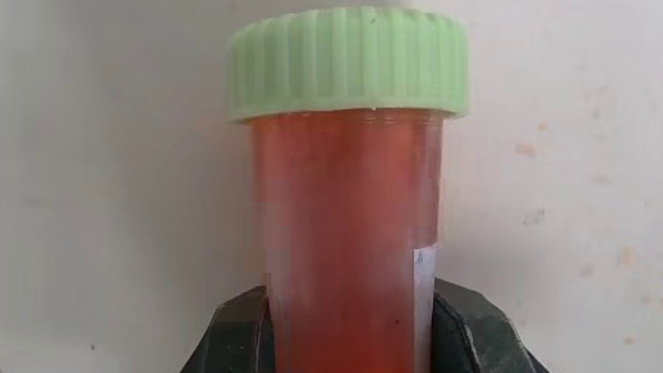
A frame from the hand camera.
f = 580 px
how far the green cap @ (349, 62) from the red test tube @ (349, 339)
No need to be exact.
about 36 millimetres

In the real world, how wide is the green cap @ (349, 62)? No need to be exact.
about 12 millimetres

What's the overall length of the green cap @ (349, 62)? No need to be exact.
about 33 millimetres

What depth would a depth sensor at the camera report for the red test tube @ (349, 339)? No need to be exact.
about 78 millimetres

